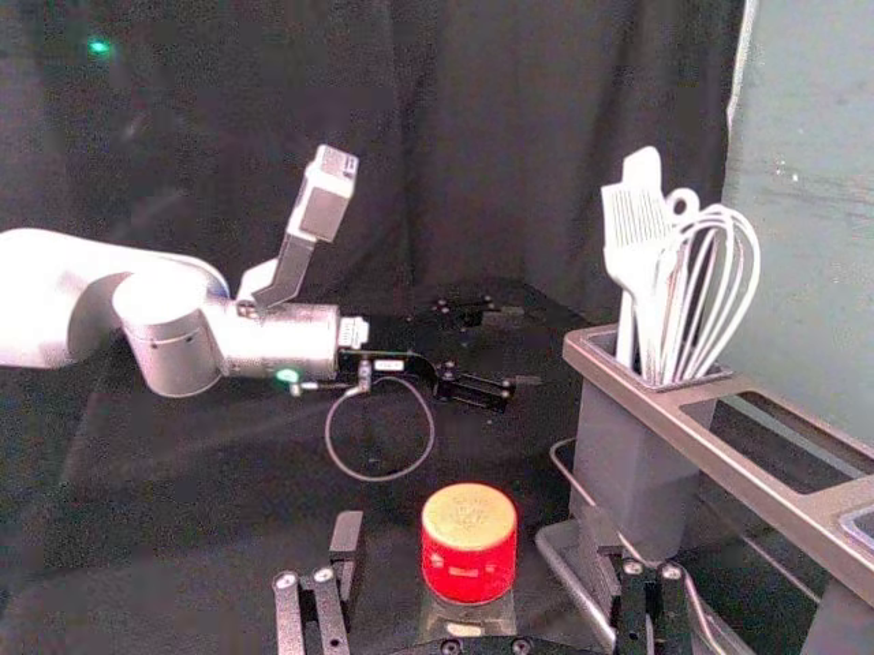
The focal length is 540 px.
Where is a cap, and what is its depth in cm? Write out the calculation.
Position in the image: (469, 542)
Opposite edges: (469, 483), (469, 603)
Size in pixels = 603 - 483 = 120 px
Physical size ~ 3.5 cm
Depth = focal length * physical size / size in pixels = 540 * 3.5 / 120 = 15.8 cm
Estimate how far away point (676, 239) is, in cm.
24.9
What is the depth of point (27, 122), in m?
0.646
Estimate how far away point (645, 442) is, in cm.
26.8
